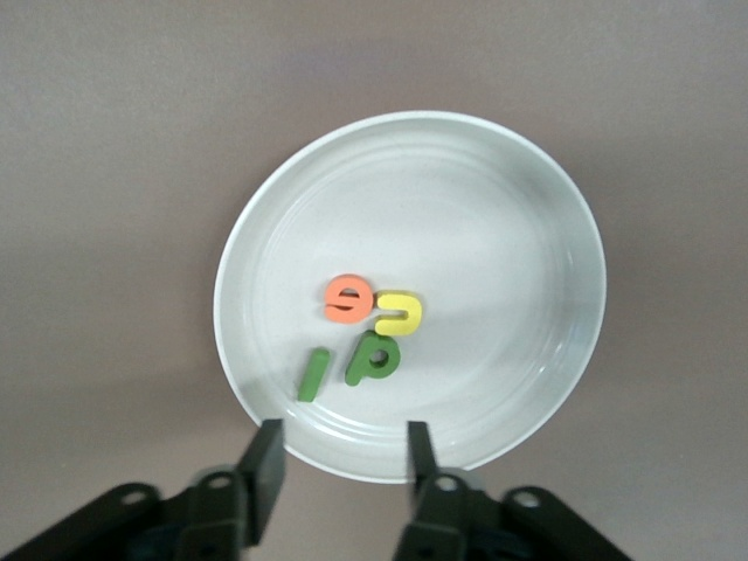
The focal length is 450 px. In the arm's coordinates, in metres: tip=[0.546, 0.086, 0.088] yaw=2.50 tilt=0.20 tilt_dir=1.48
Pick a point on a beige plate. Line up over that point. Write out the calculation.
Beige plate: pixel (513, 209)
Going straight down, the gripper lands at: (338, 345)
Error right in the picture ≈ 0.092 m
Error up in the picture ≈ 0.072 m
Picture right, in the arm's axes = (cos(yaw), sin(yaw)) = (cos(2.50), sin(2.50)) = (-0.801, 0.598)
Picture up, in the arm's axes = (-sin(yaw), cos(yaw)) = (-0.598, -0.801)
Move = error right × picture right + error up × picture up = 0.092 × (-0.801, 0.598) + 0.072 × (-0.598, -0.801) = (-0.117, -0.003) m
New position = tip + move = (0.546, 0.086) + (-0.117, -0.003) = (0.429, 0.083) m
Distance to move = √((-0.117)² + (-0.003)²) = 0.117 m
Lined up before the move (within 0.02 m)? 0.117 ≥ 0.02, so no
